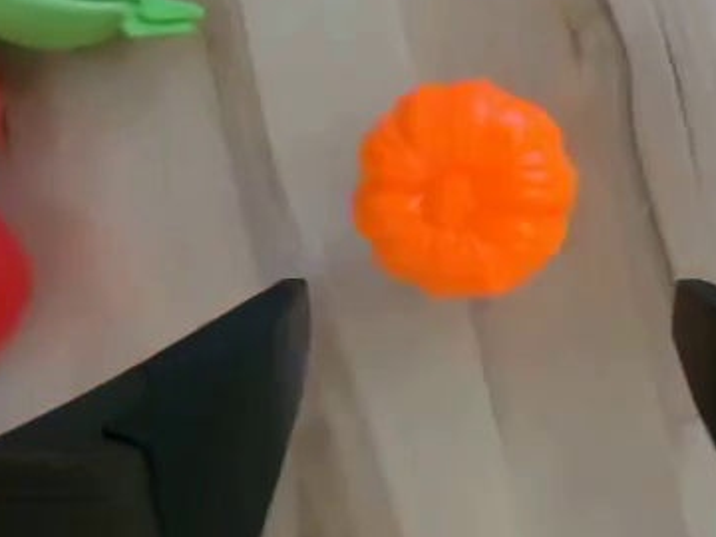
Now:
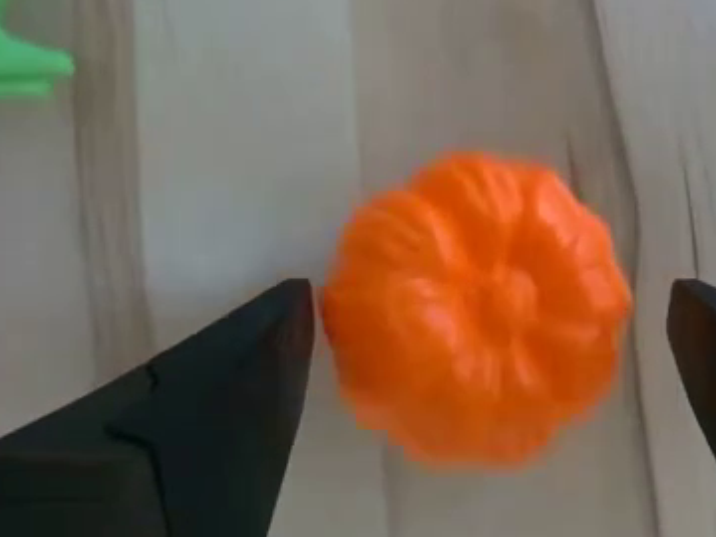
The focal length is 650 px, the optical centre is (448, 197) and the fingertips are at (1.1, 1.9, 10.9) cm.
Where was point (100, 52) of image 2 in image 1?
[217, 0]
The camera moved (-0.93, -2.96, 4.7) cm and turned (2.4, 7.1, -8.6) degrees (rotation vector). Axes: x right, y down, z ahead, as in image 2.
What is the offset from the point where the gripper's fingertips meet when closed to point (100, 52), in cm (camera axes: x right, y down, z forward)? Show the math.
Match in image 1: (217, 0)
Lens distortion: small
Corrected for the turn = (217, 0) rotated by (-2.4, -7.1, 8.6) degrees = (158, -19)
Disparity in y = -19 − 52 = -71 px
Pixels from centre = -19 − 197 = -216 px
Depth = (focal length × move down − pixels from centre × move ahead) ÷ disparity = (650 × (-2.96) − (-216) × 4.7) ÷ (-71) = (-1924 − (-1015.2)) ÷ (-71) = -908.8 ÷ (-71) = 12.8 cm
Right of the camera = (x − centre x) × depth ÷ focal length = (100 − 448) × 12.8 ÷ 650 = -6.9 cm
Down from the camera = (y − centre y) × depth ÷ focal length = (52 − 197) × 12.8 ÷ 650 = -2.9 cm
Offset = (right, down, depth) − fingertips = (-6.9, -2.9, 12.8) − (1.1, 1.9, 10.9) = (-8.0, -4.8, 1.9) cm
Between the fingers? no
